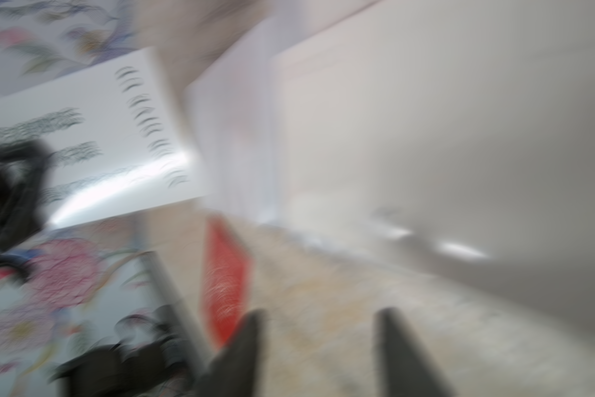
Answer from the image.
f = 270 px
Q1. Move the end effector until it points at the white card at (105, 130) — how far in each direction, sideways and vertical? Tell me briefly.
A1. Shift it 13.1 cm left and 3.6 cm up.

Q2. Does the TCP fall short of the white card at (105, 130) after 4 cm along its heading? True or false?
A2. true

